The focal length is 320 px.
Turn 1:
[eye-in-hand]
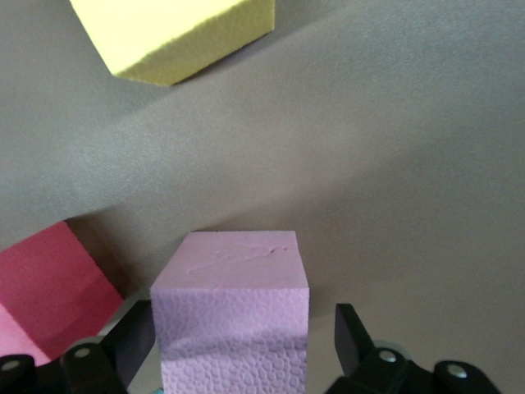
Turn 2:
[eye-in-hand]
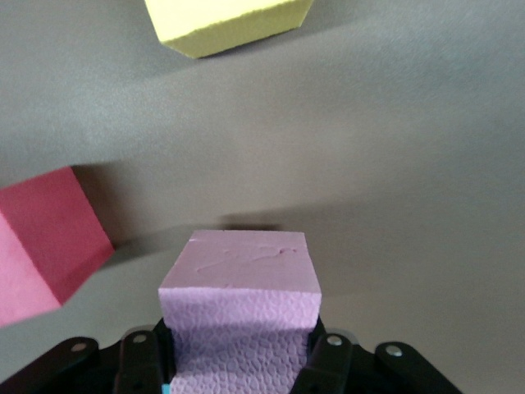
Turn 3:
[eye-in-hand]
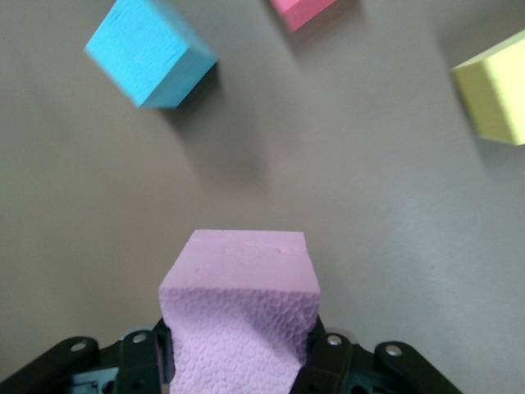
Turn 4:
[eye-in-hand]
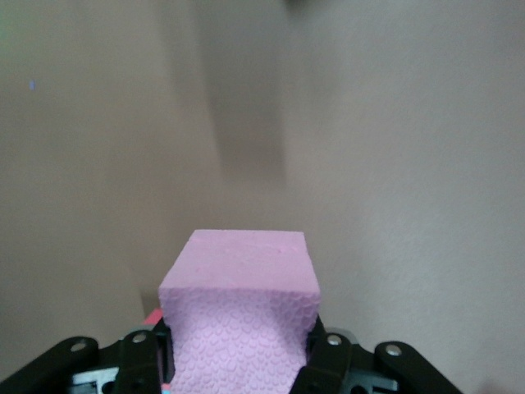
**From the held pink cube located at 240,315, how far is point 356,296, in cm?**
23.3 cm

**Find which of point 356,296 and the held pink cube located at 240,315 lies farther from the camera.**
point 356,296

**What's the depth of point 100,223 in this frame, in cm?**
37.4 cm

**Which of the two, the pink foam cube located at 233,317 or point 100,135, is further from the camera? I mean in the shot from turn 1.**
point 100,135

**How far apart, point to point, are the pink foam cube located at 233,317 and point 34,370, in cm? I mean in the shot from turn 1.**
6.6 cm

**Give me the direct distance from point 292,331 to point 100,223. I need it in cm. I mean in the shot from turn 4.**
32.7 cm

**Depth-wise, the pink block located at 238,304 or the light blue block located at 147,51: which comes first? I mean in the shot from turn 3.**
the pink block

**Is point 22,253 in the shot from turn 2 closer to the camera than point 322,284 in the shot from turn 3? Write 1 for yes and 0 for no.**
1

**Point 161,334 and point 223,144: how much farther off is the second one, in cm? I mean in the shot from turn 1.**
4.3 cm

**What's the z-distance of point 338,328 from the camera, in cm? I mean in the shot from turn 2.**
22.3 cm

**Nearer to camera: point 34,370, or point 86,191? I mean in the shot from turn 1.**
point 34,370

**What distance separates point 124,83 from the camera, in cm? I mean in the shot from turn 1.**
16.1 cm

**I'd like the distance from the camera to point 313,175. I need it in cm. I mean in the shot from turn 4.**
29.7 cm

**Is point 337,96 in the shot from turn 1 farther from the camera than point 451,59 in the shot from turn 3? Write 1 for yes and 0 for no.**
0

